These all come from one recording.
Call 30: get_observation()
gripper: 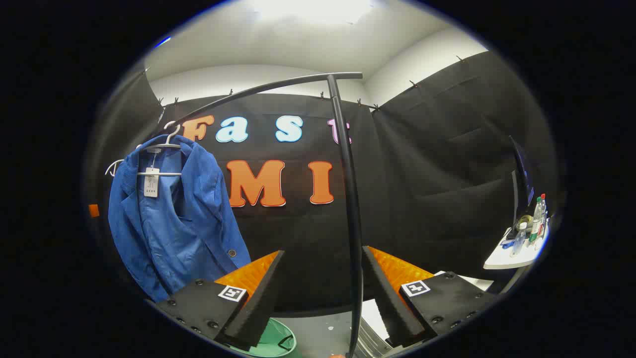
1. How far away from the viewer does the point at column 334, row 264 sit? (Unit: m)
About 0.96m.
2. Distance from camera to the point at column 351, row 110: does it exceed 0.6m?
yes
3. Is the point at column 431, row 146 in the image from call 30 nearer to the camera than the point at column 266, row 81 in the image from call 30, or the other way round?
Should be the point at column 431, row 146 in the image from call 30.
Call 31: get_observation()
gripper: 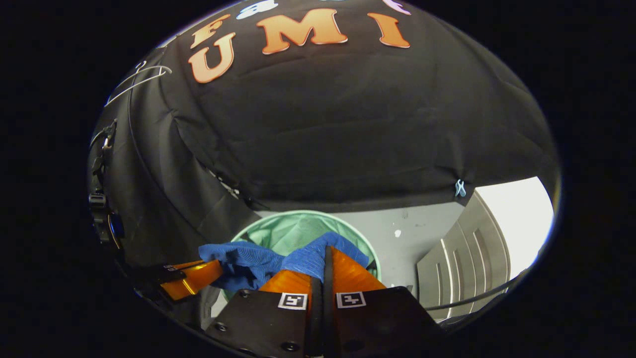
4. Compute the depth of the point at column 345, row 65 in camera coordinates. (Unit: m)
Estimated at 0.47m.
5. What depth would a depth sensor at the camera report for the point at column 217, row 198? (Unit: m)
It's roughly 0.82m from the lens.
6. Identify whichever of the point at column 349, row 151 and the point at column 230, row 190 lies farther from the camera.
Farther: the point at column 230, row 190
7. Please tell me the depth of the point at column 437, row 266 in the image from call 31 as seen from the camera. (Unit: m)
0.34m.
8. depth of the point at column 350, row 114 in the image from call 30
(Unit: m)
1.33m, roughly.
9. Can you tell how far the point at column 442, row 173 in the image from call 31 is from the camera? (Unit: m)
The camera is 0.76m from the point at column 442, row 173 in the image from call 31.
